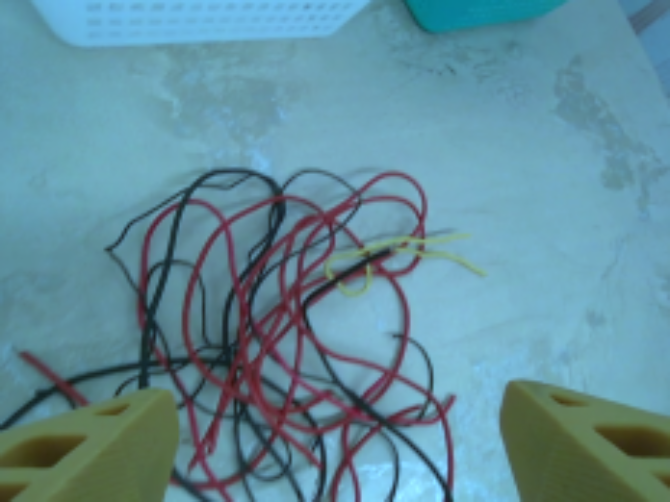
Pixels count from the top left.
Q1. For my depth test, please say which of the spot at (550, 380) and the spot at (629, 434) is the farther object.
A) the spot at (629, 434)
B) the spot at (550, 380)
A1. B

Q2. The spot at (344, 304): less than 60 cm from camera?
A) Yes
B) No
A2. A

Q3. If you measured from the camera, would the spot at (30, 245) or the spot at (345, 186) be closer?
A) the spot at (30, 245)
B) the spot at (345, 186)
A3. A

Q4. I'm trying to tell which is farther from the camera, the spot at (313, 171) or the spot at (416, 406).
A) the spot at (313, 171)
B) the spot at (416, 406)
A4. A

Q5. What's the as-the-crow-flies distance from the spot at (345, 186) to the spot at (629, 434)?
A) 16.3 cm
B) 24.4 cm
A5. B

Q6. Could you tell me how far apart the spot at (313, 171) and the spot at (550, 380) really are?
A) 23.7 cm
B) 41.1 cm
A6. A

